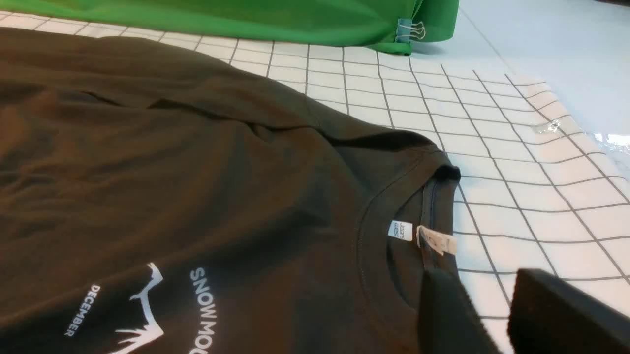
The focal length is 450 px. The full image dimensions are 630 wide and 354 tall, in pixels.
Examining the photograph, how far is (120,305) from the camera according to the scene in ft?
0.81

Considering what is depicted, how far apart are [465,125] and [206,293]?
0.35 metres

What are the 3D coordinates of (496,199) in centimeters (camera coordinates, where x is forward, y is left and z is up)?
(39.2, -15.1, -1.2)

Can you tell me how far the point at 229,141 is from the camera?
395 mm

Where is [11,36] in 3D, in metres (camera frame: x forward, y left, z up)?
(0.494, 0.347, 0.166)

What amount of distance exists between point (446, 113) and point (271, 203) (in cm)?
26.9

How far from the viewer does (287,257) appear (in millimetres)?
299

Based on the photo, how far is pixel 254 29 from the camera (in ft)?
1.96

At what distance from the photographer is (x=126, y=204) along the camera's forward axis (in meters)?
0.32

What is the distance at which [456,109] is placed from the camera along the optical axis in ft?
1.71

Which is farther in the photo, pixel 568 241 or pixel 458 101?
pixel 458 101

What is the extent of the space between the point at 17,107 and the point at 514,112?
51.9cm

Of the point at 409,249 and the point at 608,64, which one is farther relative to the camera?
the point at 608,64

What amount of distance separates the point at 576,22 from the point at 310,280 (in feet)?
3.04

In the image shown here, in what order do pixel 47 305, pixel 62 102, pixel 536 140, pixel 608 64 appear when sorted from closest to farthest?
pixel 47 305
pixel 62 102
pixel 536 140
pixel 608 64

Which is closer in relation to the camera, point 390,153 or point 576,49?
point 390,153

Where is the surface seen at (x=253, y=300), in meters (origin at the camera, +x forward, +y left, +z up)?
(0.268, 0.042, -0.069)

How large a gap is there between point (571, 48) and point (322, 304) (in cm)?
74.1

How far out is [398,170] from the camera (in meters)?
0.40

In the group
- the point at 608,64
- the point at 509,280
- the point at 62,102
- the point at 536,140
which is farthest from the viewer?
the point at 608,64

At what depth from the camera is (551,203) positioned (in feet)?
1.31

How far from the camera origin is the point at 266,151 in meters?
0.39

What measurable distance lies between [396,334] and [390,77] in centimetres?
38.1
